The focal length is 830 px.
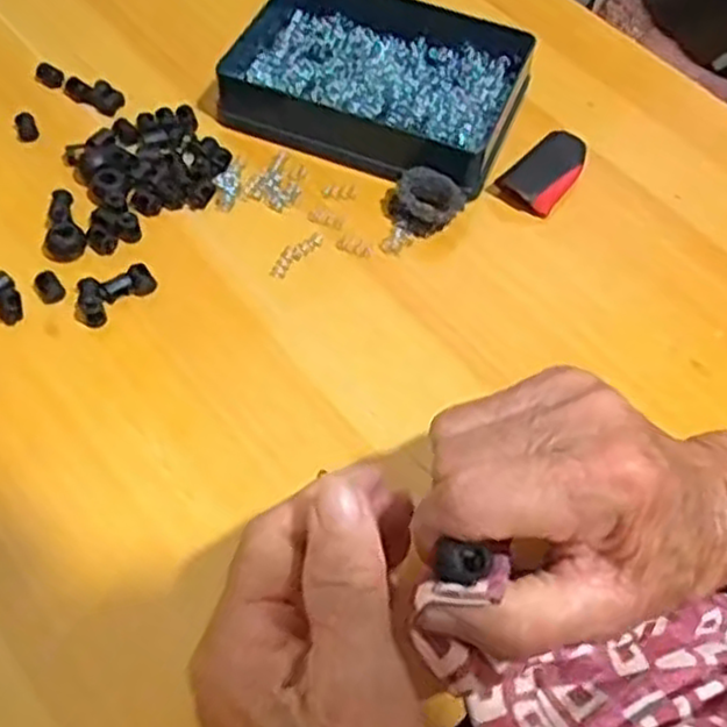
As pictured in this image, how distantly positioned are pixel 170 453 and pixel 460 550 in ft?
0.471

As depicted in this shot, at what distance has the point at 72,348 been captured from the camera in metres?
0.366

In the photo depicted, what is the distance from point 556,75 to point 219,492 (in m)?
0.325

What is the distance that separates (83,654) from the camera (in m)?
0.294

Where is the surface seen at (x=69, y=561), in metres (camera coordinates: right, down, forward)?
(-0.110, 0.074, 0.314)

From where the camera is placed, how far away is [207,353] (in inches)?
14.63

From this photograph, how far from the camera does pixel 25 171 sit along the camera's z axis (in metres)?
0.422

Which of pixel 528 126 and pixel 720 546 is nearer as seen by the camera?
pixel 720 546

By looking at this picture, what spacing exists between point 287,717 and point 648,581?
116 mm

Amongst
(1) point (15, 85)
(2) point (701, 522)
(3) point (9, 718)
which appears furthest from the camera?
(1) point (15, 85)

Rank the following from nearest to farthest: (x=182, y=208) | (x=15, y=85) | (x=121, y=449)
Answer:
(x=121, y=449) < (x=182, y=208) < (x=15, y=85)

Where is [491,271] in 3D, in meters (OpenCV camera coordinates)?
(0.063, -0.045, 0.409)

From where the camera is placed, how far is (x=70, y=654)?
0.294 meters

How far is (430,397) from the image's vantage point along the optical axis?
0.362 metres

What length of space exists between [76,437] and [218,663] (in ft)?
0.494

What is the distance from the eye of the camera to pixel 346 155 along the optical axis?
43.4cm

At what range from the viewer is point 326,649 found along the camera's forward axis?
216mm

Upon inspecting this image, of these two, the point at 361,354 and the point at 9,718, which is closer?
the point at 9,718

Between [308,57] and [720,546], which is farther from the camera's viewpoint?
[308,57]

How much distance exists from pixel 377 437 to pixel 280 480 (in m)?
0.044

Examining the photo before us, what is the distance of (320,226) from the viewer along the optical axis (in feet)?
1.361

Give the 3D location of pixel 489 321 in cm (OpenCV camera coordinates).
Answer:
(5.9, -2.0, 39.1)

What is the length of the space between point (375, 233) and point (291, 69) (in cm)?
11.9
